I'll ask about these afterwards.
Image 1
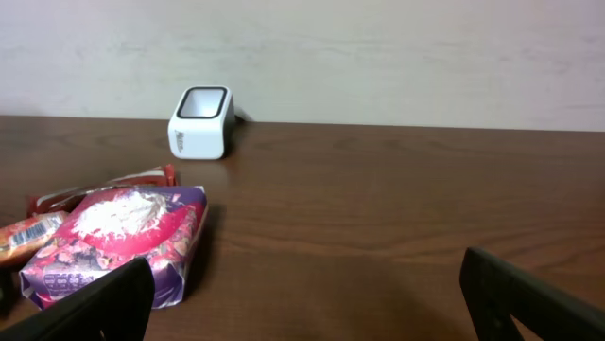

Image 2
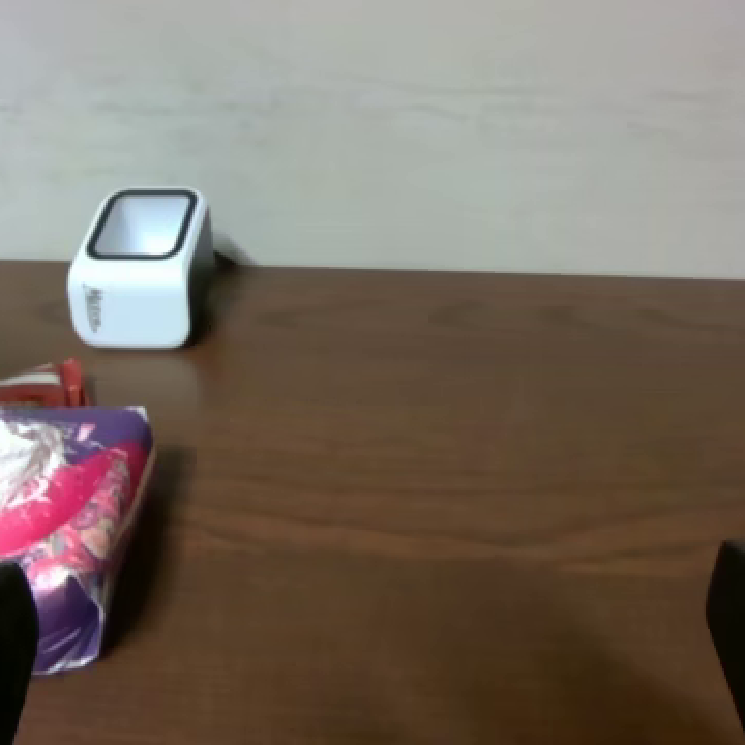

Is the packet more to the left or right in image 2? Left.
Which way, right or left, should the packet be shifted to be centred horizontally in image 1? Right.
